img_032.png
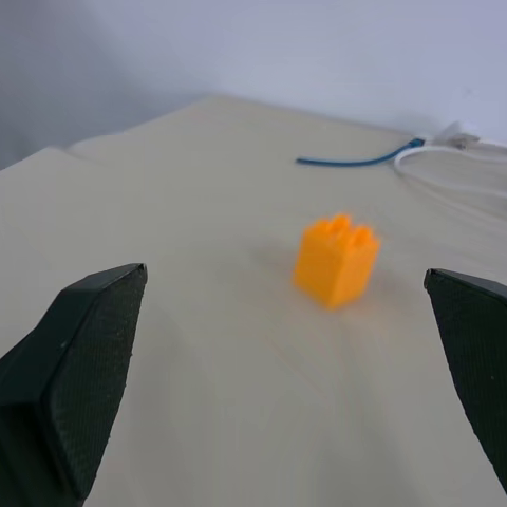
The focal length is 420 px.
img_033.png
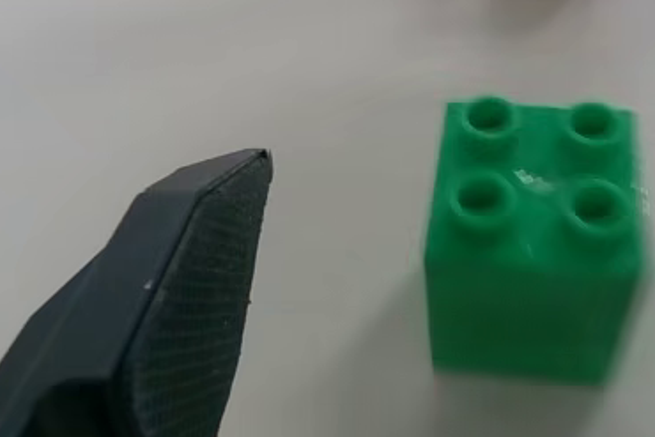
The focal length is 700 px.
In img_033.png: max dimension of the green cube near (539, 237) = 4.7 cm
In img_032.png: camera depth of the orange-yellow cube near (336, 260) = 22.5 cm
